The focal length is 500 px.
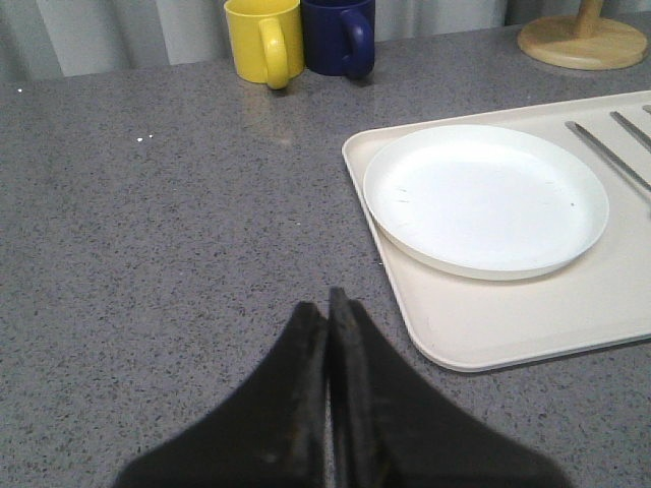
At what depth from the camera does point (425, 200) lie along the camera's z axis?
1.353 ft

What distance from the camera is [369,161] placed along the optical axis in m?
0.464

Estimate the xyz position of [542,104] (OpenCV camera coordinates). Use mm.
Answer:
(217, -118, 504)

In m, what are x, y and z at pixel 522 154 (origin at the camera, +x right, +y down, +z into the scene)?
(0.175, -0.060, 0.447)

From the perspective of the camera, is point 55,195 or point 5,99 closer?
point 55,195

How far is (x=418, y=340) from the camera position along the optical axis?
30.4cm

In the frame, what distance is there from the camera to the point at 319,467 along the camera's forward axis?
7.6cm

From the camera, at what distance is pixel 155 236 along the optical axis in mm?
402

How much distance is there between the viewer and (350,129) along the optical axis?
51.0cm

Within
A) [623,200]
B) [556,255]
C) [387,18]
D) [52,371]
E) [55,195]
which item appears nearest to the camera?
[52,371]

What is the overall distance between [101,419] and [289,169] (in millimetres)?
257

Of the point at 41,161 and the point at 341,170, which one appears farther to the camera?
the point at 41,161

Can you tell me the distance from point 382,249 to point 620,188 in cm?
21.0

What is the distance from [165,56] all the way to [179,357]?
0.473m

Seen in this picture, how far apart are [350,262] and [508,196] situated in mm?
147

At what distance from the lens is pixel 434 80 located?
58.2 cm

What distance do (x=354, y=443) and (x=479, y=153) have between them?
0.414 m

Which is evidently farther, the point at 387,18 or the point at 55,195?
the point at 387,18

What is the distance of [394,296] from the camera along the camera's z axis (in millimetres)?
343

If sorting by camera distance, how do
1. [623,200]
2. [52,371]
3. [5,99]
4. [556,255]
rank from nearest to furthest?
[52,371] → [556,255] → [623,200] → [5,99]

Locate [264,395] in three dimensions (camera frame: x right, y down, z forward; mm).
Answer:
(-10, 27, 78)

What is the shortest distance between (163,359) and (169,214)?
0.146 metres

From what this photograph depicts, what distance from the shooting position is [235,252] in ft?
1.253
